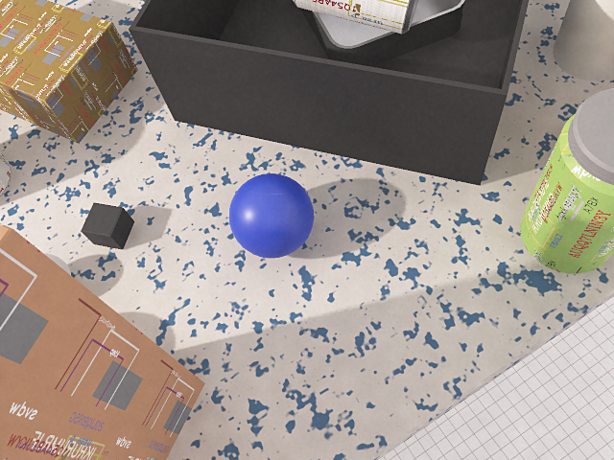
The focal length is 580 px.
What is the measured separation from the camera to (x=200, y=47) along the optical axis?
458mm

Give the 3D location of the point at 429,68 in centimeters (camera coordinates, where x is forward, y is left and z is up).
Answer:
(56.4, -12.0, 15.8)

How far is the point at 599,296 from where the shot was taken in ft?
1.467

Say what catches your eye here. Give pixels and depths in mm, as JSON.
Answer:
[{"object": "ball", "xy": [271, 216], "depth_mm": 437}, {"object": "cube", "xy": [107, 225], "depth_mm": 492}]

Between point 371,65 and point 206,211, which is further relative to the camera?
point 371,65

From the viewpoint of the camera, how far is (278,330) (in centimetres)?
46.4

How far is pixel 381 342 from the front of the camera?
0.450 m

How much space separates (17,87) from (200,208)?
200 mm

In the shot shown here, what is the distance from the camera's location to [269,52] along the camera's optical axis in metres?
0.439

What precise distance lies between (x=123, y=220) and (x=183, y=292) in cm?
8.5

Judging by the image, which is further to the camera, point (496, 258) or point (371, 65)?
point (371, 65)

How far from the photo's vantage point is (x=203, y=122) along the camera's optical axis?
558 millimetres

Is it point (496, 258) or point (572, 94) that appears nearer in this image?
point (496, 258)

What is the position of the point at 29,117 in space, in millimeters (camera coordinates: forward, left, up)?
(579, 279, 113)

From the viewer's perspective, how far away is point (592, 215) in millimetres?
373

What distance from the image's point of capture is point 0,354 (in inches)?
9.03

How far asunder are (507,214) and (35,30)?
1.557ft

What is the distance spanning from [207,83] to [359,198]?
0.166m
